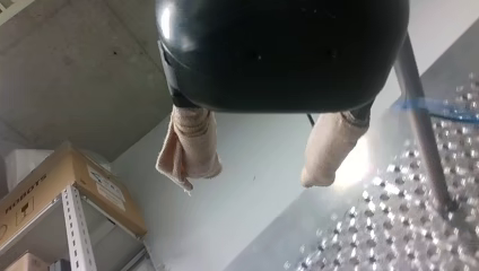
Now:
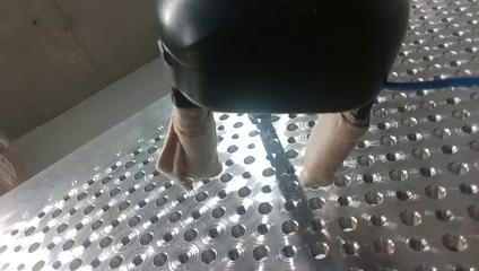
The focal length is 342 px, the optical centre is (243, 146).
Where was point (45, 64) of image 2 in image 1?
[128, 90]
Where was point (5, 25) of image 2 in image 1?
[89, 60]
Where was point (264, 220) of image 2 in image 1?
out of view
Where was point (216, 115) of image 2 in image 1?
[393, 204]
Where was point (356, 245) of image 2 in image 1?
out of view
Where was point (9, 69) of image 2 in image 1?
[99, 99]
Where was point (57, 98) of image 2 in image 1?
[142, 119]
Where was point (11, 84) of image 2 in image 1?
[103, 112]
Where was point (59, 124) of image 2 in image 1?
[148, 143]
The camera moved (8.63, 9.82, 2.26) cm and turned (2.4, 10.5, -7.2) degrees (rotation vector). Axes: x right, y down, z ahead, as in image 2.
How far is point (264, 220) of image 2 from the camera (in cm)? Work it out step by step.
In image 1: out of view, so can't triangulate
Depth: about 18.4 cm
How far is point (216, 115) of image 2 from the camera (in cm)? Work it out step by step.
In image 1: (393, 204)
Lens distortion: small
With the camera's turn undone = (393, 204) rotated by (-2.4, -10.5, 7.2) degrees = (316, 229)
Shift in y = 229 - 115 = 114 px
Pixels from centre = 229 - 146 = 83 px
Depth = (focal length * move down - pixels from centre * move ahead) / shift = (342 * 9.82 - 83 * 2.26) / 114 = (3358.44 - 187.58) / 114 = 3170.86 / 114 = 27.8 cm
